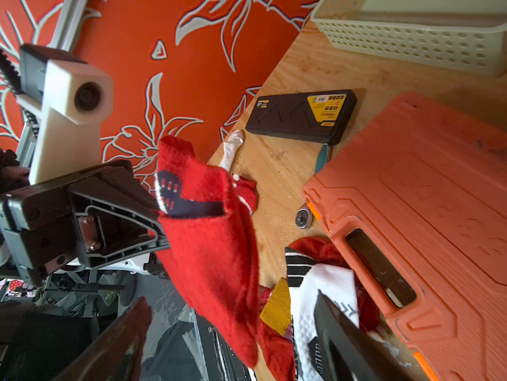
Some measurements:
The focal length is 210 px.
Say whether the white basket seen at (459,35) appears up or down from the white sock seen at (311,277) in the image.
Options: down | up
up

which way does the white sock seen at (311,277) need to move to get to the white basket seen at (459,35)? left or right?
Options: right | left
right

